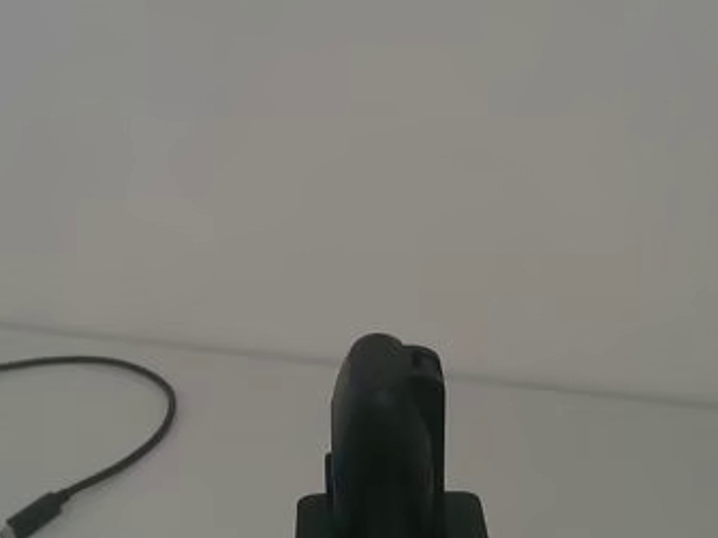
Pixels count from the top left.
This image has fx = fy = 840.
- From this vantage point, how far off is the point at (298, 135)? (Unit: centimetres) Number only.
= 55
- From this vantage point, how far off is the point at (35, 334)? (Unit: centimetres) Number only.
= 62
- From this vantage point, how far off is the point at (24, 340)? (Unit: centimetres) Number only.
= 61
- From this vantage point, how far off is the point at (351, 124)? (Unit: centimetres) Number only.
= 54
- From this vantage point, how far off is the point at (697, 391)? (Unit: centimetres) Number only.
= 57
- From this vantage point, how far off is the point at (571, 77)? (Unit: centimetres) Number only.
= 50
